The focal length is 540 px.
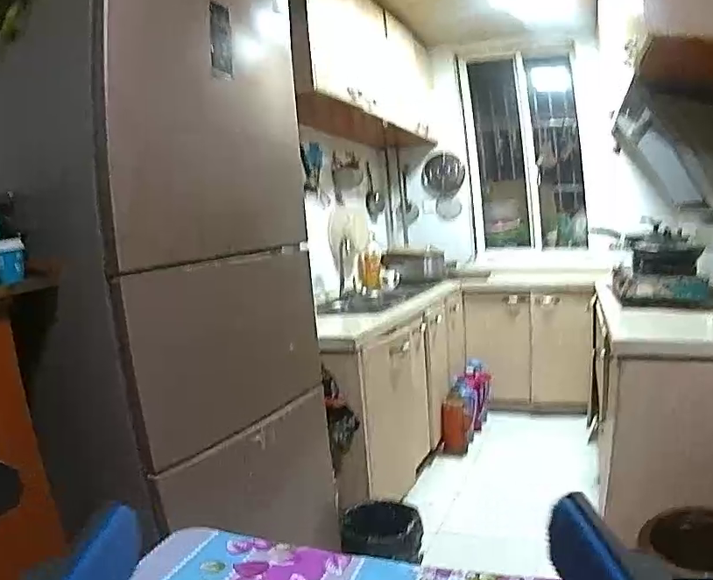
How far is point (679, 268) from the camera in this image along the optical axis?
1.813 m

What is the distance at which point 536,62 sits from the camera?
125.06 inches

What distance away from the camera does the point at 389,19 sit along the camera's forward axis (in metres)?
2.622

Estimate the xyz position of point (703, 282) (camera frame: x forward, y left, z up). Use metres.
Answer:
(1.719, -1.301, 0.071)

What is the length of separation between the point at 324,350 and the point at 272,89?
89.8cm

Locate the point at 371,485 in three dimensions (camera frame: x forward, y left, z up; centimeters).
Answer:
(180.3, -5.6, -68.5)

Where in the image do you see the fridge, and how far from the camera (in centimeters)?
[201, 206], 96.8 centimeters

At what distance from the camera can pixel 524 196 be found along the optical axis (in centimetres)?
338.3

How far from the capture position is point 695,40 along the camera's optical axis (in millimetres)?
1205

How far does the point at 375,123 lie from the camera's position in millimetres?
2579

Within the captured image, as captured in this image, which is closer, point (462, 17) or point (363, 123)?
point (363, 123)

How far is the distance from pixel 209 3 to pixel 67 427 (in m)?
0.917

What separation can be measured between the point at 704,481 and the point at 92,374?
165.6 cm

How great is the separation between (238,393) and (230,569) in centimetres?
46.6

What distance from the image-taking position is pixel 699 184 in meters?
1.719

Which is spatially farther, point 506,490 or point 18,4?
point 506,490

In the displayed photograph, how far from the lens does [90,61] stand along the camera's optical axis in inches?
31.21

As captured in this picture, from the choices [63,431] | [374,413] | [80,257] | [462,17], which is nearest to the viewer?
[80,257]
